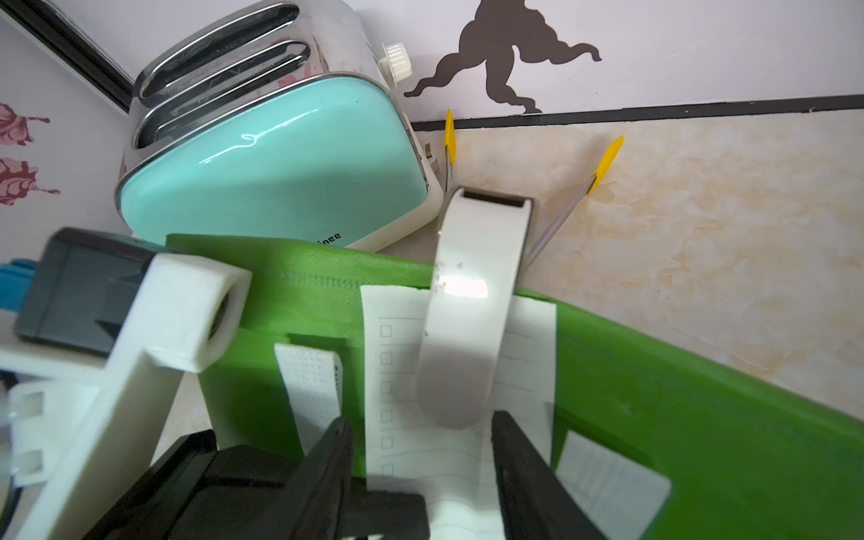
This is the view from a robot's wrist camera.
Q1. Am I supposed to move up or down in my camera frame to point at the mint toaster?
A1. up

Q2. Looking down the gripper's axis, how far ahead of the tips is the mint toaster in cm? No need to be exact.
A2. 18 centimeters

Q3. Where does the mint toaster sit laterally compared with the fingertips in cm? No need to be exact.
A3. 11 centimeters left

